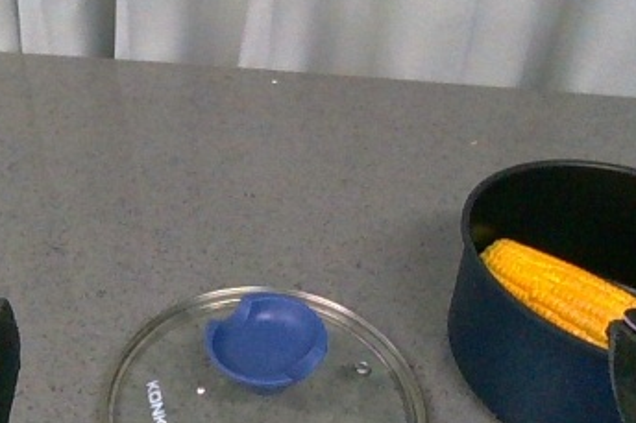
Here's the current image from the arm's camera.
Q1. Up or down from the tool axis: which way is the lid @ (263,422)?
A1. In the gripper frame, pointing straight at the lid @ (263,422) requires the gripper to move down.

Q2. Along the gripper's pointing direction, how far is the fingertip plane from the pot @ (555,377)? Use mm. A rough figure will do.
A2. Around 172 millimeters forward.

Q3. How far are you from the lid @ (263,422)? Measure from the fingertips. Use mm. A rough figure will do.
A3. The gap is 299 millimeters.

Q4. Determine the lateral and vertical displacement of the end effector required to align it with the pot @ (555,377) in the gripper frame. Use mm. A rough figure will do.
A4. Move 139 millimeters to the right and 184 millimeters down.

